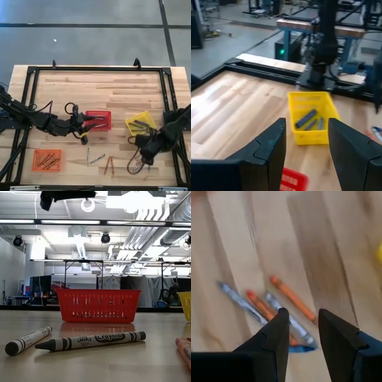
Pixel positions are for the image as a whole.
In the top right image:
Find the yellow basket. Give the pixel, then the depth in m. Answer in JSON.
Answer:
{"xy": [312, 117], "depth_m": 0.473}

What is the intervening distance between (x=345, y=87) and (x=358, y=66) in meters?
0.249

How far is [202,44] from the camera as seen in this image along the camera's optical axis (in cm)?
342.6

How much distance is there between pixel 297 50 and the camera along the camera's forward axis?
1.966m

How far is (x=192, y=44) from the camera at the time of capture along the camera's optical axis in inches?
132.10

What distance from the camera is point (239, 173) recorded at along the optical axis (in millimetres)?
34

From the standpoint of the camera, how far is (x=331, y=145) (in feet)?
0.310

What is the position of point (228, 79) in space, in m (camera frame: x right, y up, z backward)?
(-0.214, 0.060, -0.644)

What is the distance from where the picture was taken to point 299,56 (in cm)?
206.0

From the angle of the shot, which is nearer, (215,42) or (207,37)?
(215,42)

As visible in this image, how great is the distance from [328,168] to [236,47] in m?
3.533

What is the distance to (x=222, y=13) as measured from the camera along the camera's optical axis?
18.244 ft

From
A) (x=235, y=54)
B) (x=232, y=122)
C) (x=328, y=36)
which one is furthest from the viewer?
(x=235, y=54)

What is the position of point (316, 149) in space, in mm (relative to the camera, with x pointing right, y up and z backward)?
(69, -124, -388)

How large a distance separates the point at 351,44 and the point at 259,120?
139.4 cm

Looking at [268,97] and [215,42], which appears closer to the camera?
[268,97]

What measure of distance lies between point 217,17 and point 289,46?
4447 millimetres

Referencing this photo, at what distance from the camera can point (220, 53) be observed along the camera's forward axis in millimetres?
3215
